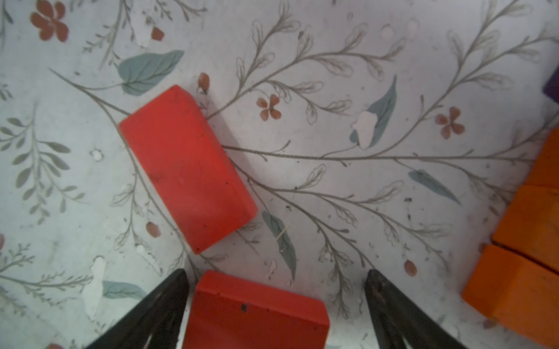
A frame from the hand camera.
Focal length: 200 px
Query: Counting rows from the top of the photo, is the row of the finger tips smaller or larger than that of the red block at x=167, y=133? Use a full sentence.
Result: The row number is larger for the finger tips.
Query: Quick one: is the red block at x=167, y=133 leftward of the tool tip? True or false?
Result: True
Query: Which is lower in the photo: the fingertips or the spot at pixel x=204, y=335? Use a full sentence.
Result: The spot at pixel x=204, y=335 is lower in the photo.
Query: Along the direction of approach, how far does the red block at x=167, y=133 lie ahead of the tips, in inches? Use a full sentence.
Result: The approach-axis offset between the TCP and the red block at x=167, y=133 is 0.6 inches.
